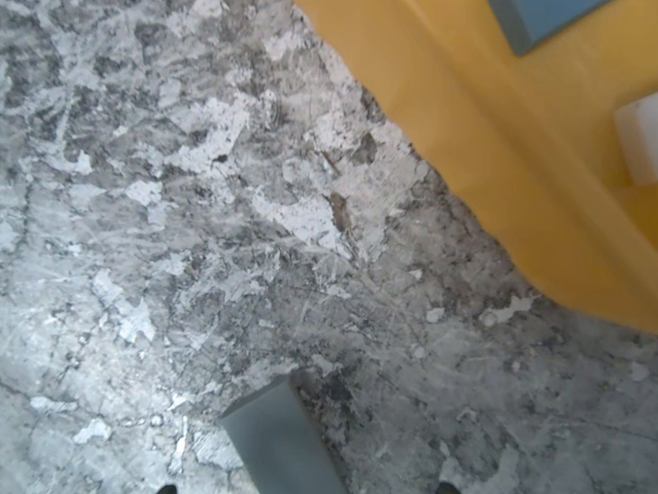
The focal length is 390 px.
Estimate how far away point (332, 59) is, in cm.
13.2
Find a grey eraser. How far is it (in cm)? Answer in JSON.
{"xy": [286, 458], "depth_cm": 12.5}
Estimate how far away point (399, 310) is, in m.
0.135
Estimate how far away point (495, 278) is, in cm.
13.6
